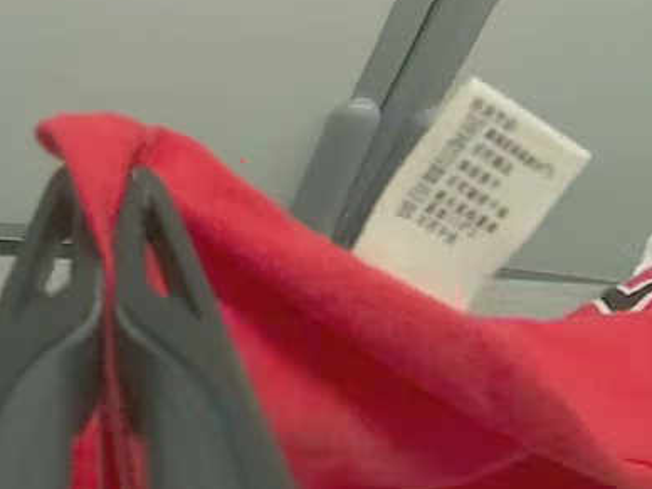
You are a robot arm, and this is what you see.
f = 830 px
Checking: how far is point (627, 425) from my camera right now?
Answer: Estimated at 22.5 cm.
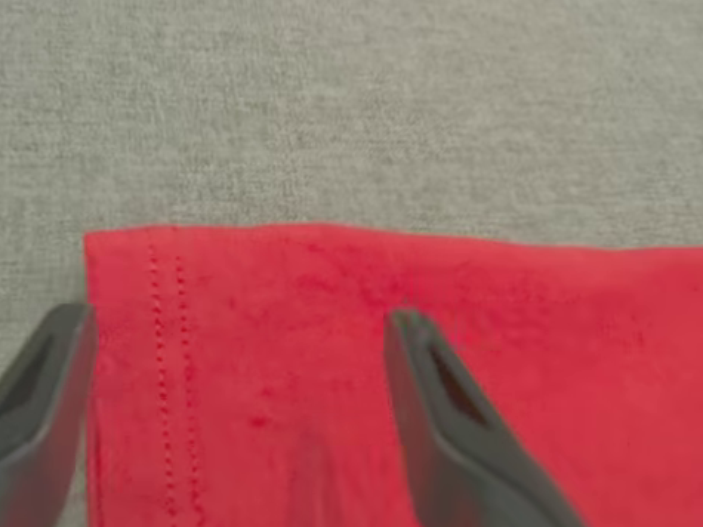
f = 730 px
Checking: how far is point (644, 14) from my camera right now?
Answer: Estimated at 25.1 cm.
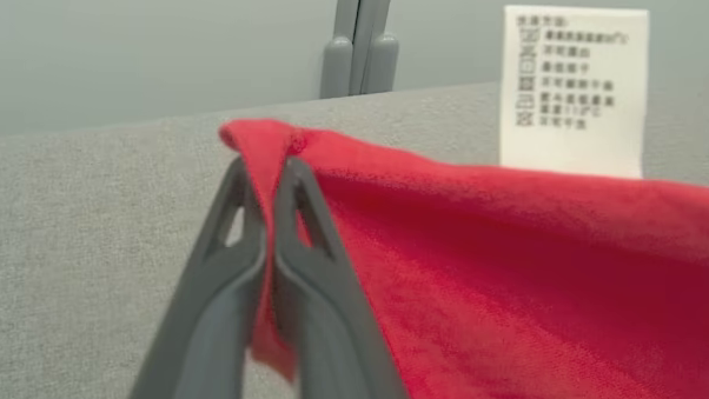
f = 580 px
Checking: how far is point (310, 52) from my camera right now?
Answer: Estimated at 76.8 cm.
